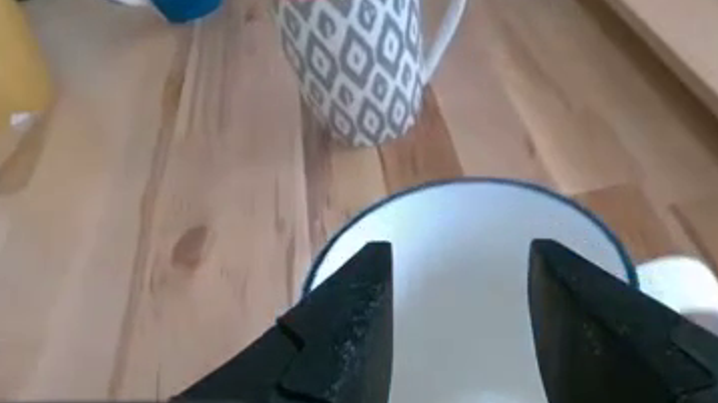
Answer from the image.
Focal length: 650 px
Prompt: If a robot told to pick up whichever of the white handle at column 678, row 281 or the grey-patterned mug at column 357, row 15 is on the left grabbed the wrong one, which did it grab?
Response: the white handle

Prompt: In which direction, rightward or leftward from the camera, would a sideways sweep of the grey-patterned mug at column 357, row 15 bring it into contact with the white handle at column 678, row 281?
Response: rightward

